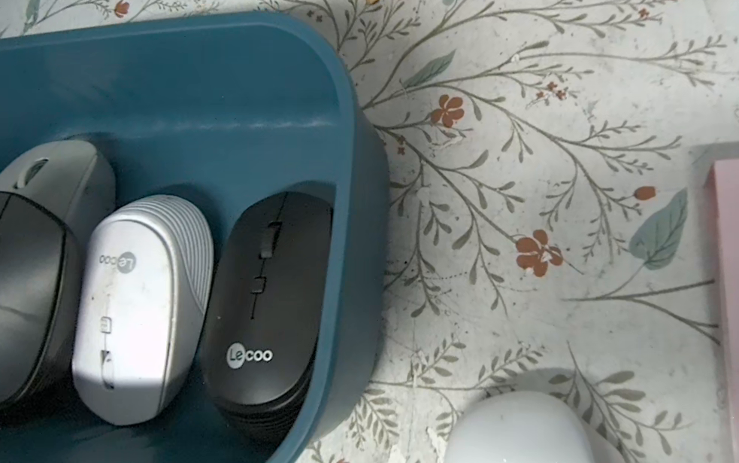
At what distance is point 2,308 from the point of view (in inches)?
9.54

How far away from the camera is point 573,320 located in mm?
194

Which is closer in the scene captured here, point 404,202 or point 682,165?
point 682,165

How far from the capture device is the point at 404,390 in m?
0.220

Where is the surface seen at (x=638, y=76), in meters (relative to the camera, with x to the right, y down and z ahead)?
(0.117, -0.063, 0.199)

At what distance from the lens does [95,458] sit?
21.9cm

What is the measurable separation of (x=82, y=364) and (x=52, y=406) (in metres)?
0.035

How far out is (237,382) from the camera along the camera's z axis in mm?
216

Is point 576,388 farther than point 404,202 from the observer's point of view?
No

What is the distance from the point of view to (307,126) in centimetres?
26.3

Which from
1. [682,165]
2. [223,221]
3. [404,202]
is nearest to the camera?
[682,165]

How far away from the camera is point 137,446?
233 mm

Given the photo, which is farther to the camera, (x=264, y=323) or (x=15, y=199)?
(x=15, y=199)

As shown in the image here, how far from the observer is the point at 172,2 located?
0.324 m

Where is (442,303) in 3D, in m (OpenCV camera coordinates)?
(0.033, 0.029, 0.220)

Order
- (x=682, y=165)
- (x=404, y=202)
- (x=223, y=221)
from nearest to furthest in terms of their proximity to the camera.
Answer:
(x=682, y=165) < (x=404, y=202) < (x=223, y=221)

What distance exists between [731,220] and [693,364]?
5.3 centimetres

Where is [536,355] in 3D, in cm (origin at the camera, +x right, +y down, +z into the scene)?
(6.9, 4.7, 19.8)

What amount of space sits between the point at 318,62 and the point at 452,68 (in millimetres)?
71

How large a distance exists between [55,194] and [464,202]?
0.662 ft

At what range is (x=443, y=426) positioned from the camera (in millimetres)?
210

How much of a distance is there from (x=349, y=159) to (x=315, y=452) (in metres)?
0.127

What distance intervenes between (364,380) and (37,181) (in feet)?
0.639
